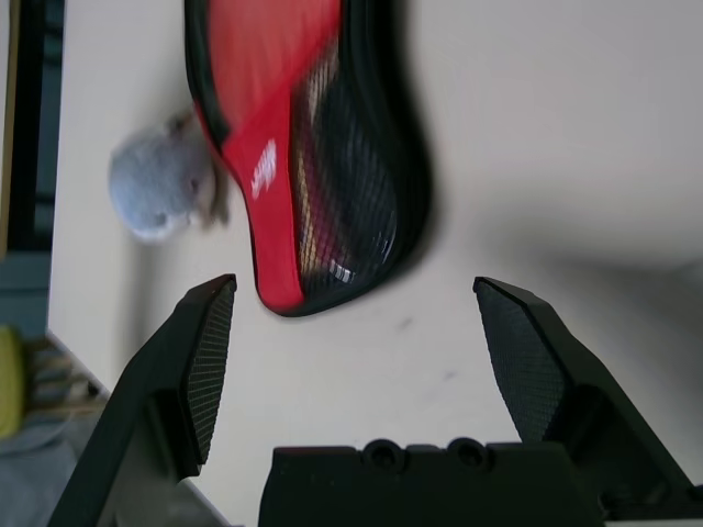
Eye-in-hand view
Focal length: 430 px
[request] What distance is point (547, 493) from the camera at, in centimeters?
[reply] 5.9 centimeters.
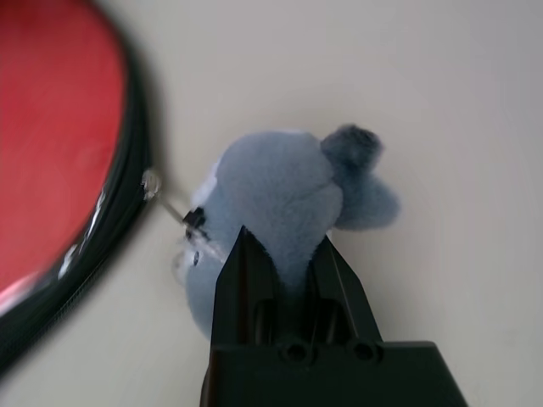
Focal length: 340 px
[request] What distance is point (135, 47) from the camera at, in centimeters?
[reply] 16.9 centimeters.
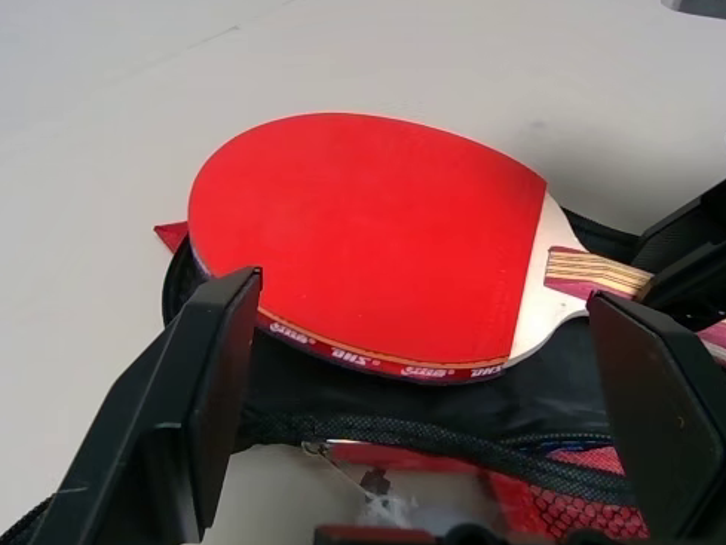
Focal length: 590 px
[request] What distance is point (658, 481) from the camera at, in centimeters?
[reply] 9.4 centimeters.
